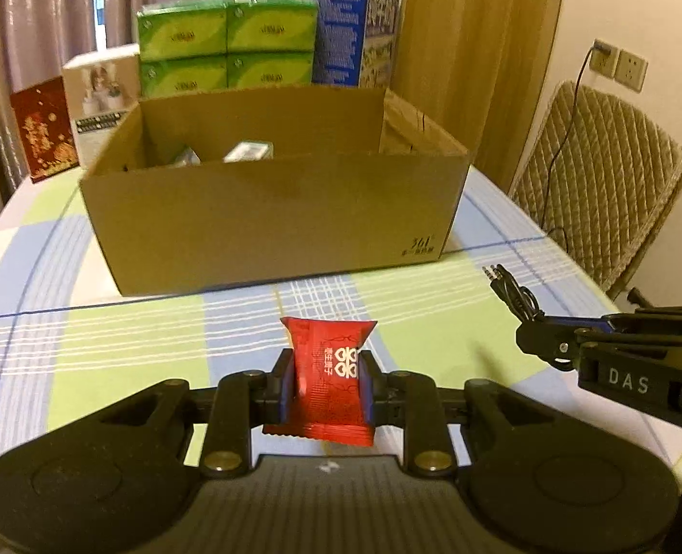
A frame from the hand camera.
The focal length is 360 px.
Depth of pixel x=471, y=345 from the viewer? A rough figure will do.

12 inches.

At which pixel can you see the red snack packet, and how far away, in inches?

x=326, y=374, 6 inches

